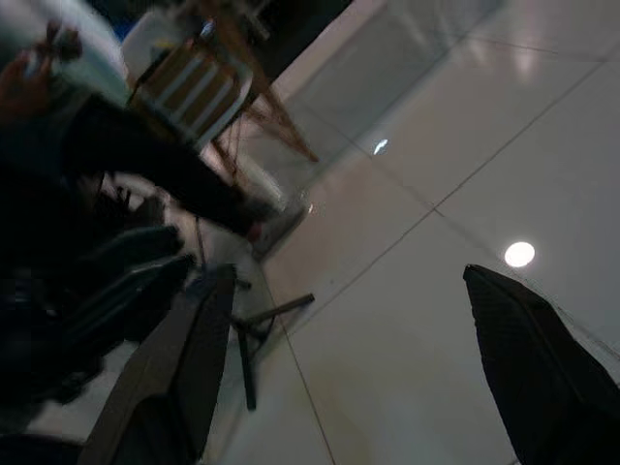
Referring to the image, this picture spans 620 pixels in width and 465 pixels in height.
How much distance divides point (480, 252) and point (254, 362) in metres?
0.696

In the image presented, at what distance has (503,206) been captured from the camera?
91.3 centimetres

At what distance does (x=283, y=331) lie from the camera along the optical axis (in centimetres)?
115.3

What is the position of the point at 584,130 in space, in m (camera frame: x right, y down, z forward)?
(0.621, -0.221, 0.889)

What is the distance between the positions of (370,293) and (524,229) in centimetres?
38.8

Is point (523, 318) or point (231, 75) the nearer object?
point (523, 318)

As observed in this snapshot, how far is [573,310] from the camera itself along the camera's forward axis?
733mm

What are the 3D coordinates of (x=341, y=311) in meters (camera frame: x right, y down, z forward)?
(0.084, 0.220, 1.048)

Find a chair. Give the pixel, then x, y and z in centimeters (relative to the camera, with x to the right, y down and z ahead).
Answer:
[199, 81], at (-34.0, -45.0, 121.4)

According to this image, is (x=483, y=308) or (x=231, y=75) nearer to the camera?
(x=483, y=308)

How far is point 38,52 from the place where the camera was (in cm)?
94.1

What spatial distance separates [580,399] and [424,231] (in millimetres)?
983

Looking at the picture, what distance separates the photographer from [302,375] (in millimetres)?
1020

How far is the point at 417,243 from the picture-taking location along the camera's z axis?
1.009 meters

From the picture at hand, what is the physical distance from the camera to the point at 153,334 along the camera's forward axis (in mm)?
81

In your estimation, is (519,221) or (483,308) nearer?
(483,308)

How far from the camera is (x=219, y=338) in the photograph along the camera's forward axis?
0.092 m

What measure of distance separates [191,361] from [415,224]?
1.019 m
